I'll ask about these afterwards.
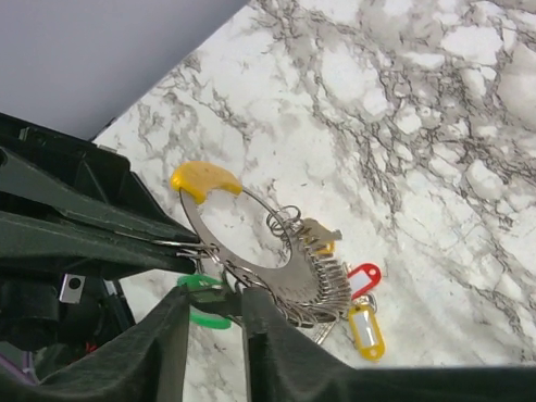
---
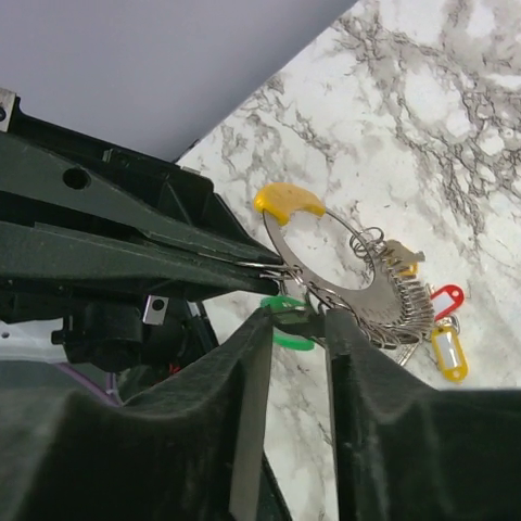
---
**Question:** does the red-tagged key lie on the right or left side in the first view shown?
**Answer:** Right.

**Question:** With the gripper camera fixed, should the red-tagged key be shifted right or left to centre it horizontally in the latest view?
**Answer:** Left.

